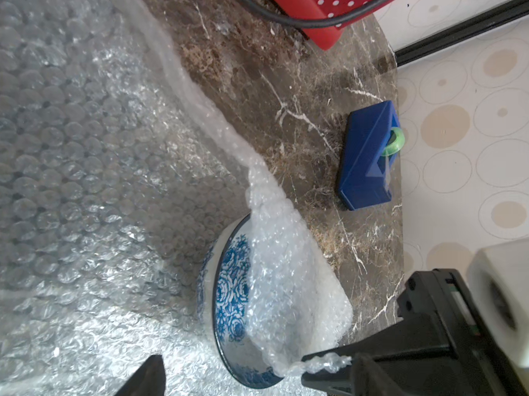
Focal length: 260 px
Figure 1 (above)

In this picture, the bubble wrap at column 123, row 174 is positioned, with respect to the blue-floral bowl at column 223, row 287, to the left.
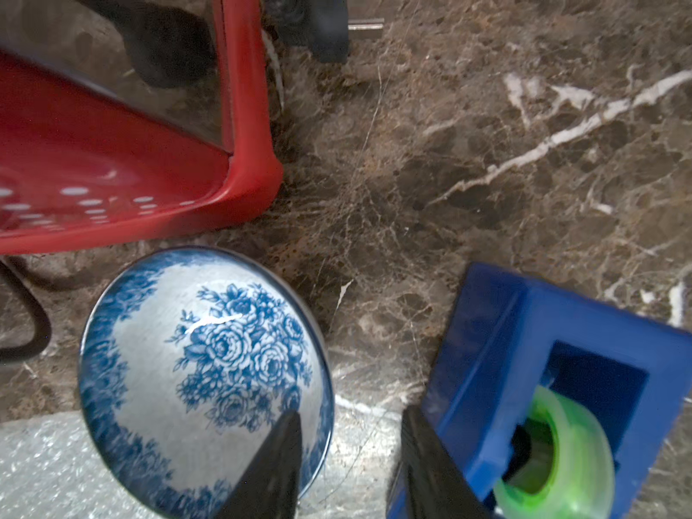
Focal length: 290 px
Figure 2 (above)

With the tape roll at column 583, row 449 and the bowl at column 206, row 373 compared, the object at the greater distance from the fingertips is the bowl.
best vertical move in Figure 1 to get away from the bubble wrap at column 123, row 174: down
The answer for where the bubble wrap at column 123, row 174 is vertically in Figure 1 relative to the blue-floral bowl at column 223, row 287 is up.
